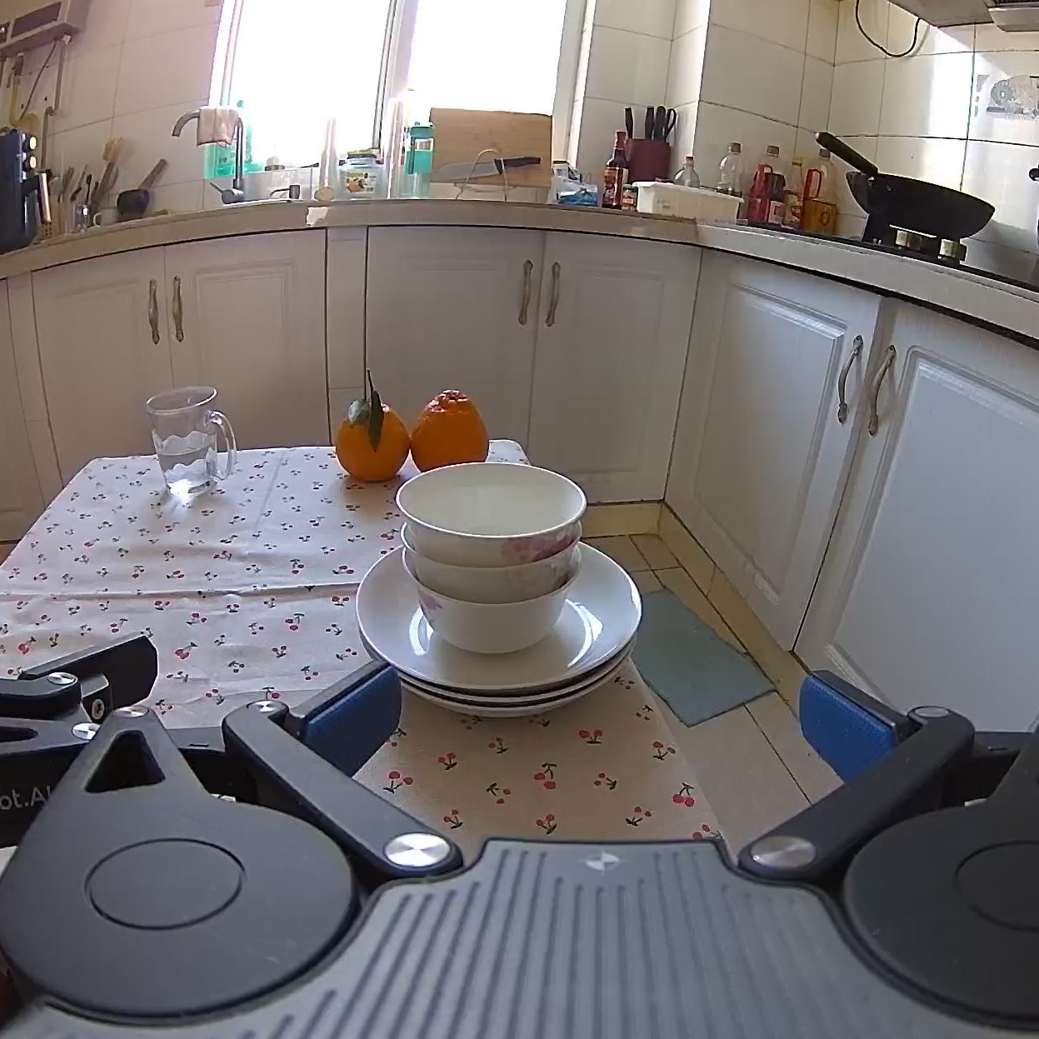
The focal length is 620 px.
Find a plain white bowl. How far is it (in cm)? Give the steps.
Location: (463, 581)
Edges: (411, 560), (566, 577)
Apparent size = sqrt((566 - 411)**2 + (577 - 560)**2) = 156 px
Physical size ~ 8.8 cm
Depth = focal length * physical size / apparent size = 620 * 8.8 / 156 = 35.0 cm
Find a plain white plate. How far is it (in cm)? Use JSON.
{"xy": [602, 608], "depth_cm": 40.5}
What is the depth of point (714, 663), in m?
1.239
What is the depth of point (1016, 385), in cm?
62.0
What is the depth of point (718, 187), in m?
1.452
